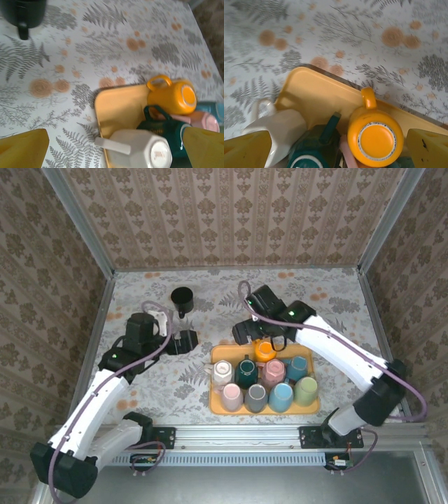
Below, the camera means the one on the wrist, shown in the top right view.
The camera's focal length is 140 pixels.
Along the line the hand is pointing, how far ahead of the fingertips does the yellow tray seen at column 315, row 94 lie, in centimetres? 19 centimetres
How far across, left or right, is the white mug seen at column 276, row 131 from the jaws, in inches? left 3 inches
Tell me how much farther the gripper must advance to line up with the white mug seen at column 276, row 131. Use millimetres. 81 millimetres
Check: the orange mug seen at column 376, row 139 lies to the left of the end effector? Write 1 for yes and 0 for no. 0
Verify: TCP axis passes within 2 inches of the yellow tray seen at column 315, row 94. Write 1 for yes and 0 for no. 0
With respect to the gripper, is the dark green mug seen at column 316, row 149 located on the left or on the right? left
